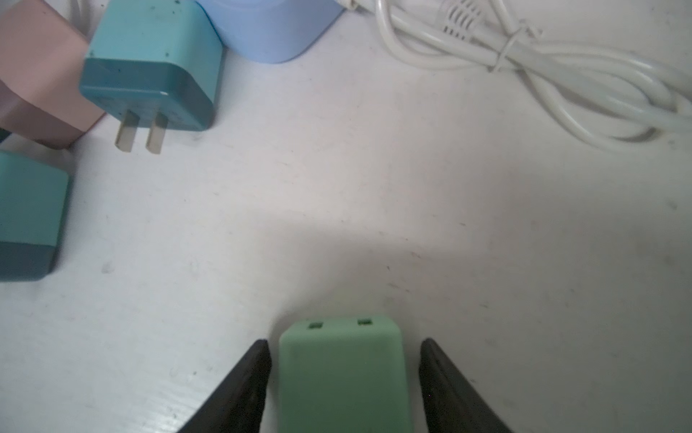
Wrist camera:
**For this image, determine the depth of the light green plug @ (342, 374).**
7.8 centimetres

